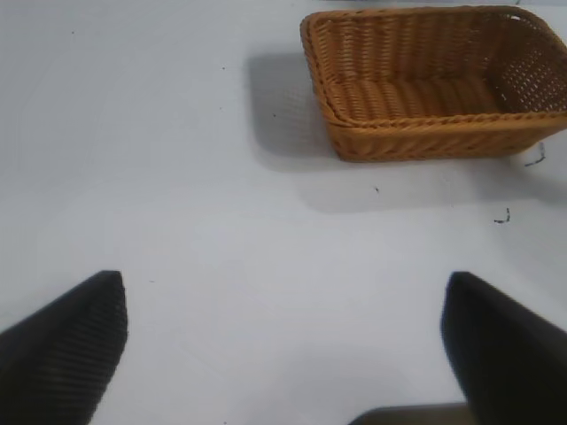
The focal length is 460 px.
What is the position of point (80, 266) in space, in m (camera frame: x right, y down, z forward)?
(-0.161, 0.050, 0.355)

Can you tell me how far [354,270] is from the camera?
36.8 centimetres

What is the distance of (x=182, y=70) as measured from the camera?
1.637 ft

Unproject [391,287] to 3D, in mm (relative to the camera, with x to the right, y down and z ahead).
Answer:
(80, 68, 362)

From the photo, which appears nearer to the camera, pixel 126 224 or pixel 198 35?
pixel 126 224

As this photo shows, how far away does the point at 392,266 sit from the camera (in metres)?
0.37

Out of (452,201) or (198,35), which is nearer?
(452,201)

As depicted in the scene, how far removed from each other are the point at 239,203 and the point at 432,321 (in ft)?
0.60

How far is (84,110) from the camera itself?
452 millimetres

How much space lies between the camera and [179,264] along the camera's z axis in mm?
361

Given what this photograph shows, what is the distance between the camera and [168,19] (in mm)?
549

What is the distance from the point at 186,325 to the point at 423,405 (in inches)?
6.84

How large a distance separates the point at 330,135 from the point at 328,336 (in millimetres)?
175

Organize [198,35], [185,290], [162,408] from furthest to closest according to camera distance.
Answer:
[198,35], [185,290], [162,408]

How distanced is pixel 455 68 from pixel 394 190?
185 millimetres

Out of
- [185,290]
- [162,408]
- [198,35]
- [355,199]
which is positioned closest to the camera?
[162,408]

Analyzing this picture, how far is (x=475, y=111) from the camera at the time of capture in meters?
0.48

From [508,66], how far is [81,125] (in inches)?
17.19

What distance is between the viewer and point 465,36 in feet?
1.58

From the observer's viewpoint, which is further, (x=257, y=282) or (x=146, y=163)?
(x=146, y=163)

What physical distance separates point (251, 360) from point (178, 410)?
0.183 feet

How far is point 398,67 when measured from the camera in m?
0.50

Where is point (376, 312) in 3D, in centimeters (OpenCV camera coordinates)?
(6.6, 8.5, 34.8)
